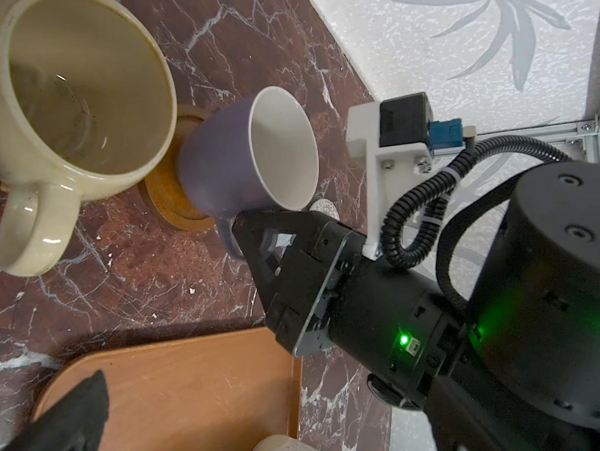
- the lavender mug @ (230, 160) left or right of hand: left
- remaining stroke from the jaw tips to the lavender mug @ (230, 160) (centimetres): 16
